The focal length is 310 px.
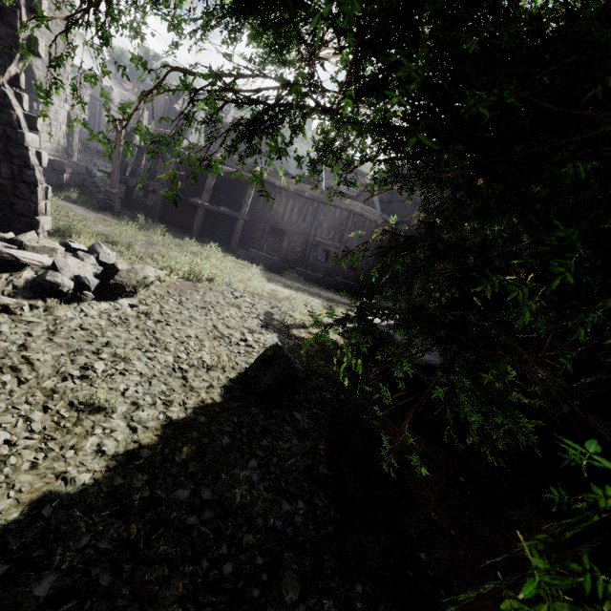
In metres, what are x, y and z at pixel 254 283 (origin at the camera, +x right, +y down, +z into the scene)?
(-2.28, -1.00, 13.64)

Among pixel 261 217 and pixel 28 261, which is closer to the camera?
pixel 28 261

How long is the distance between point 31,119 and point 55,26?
48.6 ft

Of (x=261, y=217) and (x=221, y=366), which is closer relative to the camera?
(x=221, y=366)

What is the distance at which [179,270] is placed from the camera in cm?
1092

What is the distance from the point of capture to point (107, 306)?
275 inches

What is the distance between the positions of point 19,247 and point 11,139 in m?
3.08

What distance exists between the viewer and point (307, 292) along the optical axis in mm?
15445

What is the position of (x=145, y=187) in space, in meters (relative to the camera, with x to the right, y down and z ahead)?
(-9.90, -7.30, 18.92)

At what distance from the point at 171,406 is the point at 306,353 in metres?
4.50

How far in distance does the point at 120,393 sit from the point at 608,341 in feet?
19.0

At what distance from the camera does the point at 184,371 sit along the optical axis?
607 centimetres

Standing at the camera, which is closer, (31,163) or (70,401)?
(70,401)

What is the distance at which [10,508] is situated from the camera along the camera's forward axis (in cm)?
312

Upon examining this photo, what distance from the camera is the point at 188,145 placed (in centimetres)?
1873

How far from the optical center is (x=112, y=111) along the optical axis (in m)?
13.8

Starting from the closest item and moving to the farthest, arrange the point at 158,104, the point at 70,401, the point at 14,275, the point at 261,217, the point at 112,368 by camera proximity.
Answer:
the point at 70,401 < the point at 112,368 < the point at 14,275 < the point at 261,217 < the point at 158,104

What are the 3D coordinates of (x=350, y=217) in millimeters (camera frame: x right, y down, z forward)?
(3231, -6292, 21766)

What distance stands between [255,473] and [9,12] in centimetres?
1096

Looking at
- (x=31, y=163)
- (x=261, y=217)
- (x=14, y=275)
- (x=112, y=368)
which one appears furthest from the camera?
(x=261, y=217)

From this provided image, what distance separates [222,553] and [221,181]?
1994 centimetres

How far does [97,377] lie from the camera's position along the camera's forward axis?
509 cm

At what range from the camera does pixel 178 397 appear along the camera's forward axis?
17.2 ft
